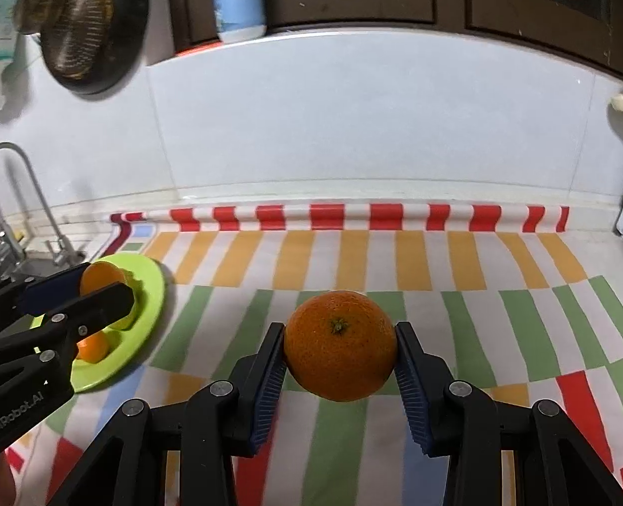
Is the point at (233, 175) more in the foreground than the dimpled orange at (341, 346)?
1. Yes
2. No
2.

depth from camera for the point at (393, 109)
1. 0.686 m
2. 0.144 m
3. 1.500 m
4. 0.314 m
4.

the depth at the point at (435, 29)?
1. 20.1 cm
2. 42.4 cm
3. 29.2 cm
3.

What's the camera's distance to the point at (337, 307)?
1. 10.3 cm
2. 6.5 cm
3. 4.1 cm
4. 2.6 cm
1.

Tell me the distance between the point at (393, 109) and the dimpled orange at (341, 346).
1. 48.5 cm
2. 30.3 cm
2.

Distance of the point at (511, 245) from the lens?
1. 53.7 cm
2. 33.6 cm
2.

